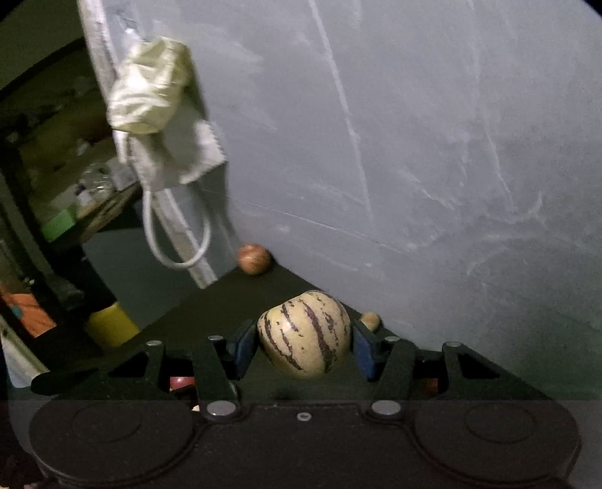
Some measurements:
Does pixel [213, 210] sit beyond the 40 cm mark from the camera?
Yes.
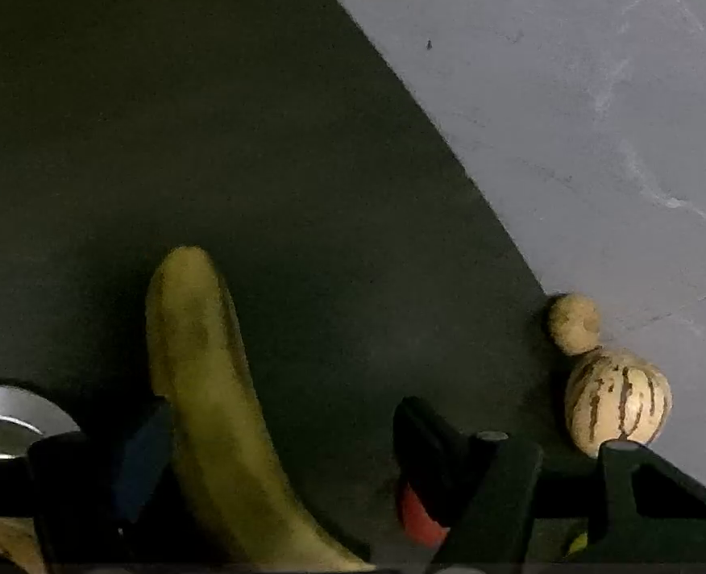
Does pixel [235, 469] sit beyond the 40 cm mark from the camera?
No.
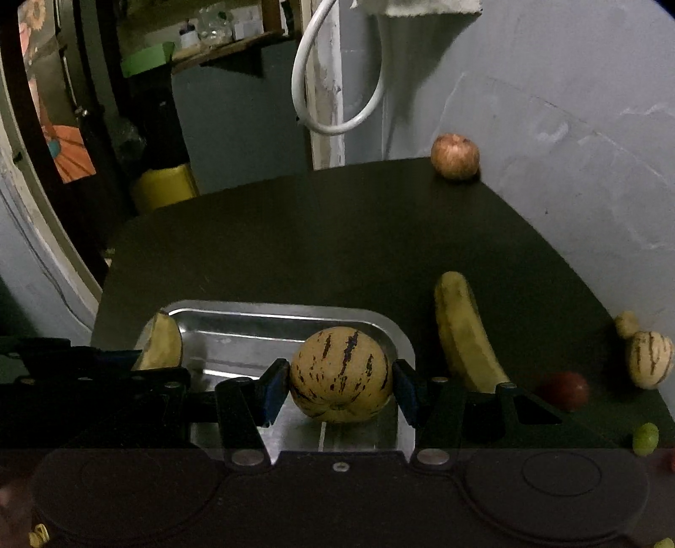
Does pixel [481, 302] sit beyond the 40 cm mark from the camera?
No.
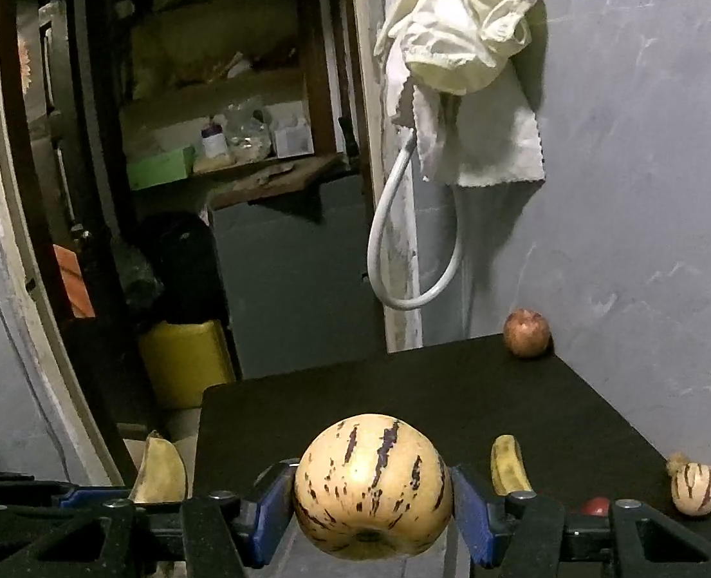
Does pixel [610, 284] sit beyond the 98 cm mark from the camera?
No.
